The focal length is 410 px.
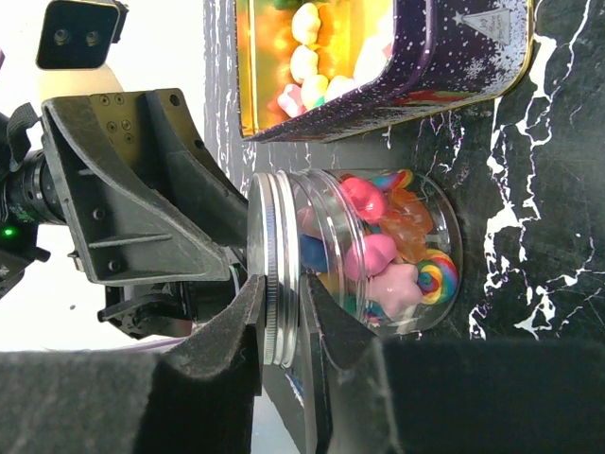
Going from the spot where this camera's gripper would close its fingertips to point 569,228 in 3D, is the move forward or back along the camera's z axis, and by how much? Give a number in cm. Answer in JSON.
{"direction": "back", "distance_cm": 1.8}

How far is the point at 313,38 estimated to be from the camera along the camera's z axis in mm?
264

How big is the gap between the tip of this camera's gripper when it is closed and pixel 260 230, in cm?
2.2

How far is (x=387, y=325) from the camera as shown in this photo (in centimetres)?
17.3

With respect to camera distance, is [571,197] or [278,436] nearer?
[571,197]

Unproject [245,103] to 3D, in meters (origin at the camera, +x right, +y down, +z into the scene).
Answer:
(-0.036, -0.077, 0.257)

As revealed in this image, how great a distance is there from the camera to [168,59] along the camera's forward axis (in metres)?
0.640

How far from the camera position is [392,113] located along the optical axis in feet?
0.576

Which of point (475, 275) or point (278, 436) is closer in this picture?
point (475, 275)

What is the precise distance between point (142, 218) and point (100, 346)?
1.930 ft

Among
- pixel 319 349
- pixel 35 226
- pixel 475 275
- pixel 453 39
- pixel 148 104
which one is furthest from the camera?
pixel 35 226

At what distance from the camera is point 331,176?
0.182 metres

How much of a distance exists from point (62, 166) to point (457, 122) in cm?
19.1

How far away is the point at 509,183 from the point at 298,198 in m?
0.078

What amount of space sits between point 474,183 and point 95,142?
18.1cm

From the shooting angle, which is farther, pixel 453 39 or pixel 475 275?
pixel 475 275

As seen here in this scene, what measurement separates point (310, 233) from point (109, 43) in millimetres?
175

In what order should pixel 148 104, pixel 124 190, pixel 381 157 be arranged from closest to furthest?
pixel 124 190 < pixel 381 157 < pixel 148 104

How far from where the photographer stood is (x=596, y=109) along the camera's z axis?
0.122 metres

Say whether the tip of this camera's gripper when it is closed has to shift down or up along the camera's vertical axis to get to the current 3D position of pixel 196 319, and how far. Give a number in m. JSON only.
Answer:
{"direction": "down", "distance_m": 0.080}

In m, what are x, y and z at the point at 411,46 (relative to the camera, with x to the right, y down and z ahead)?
(0.032, -0.052, 0.120)

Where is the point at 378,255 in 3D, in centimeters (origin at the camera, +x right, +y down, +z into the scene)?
(3.0, 1.1, 16.3)

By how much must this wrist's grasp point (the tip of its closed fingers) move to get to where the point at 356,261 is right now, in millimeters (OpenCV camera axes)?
(28, -7, 11)

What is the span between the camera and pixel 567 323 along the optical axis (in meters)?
0.134

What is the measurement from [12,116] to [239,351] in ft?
0.879

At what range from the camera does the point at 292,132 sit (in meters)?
0.226

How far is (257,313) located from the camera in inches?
4.15
